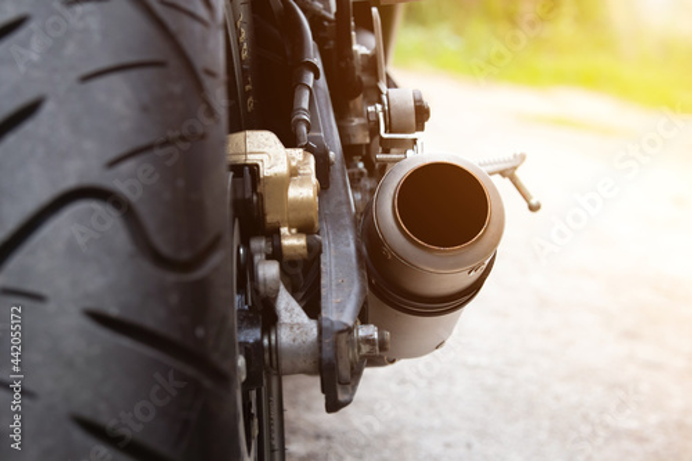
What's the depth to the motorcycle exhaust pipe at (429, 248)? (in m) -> Approx. 0.833 metres
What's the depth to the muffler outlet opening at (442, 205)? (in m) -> Approx. 0.898 metres
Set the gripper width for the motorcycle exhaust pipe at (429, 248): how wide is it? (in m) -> Approx. 0.092 metres
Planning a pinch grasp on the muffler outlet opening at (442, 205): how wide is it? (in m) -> Approx. 0.068 metres
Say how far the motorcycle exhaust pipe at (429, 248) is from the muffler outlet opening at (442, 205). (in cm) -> Approx. 7.2 centimetres
